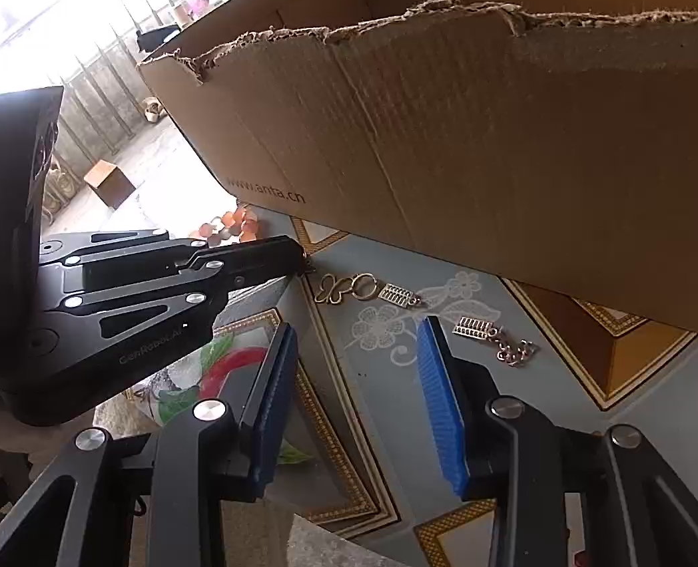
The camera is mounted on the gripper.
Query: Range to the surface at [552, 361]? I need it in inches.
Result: 5.2 inches
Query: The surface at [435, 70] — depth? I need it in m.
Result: 0.092 meters
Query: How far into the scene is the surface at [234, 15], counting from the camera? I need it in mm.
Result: 224 millimeters
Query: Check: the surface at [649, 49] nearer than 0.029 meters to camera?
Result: No
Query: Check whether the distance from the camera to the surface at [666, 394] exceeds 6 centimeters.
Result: Yes
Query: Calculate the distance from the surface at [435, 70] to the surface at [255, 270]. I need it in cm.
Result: 12.1 centimeters
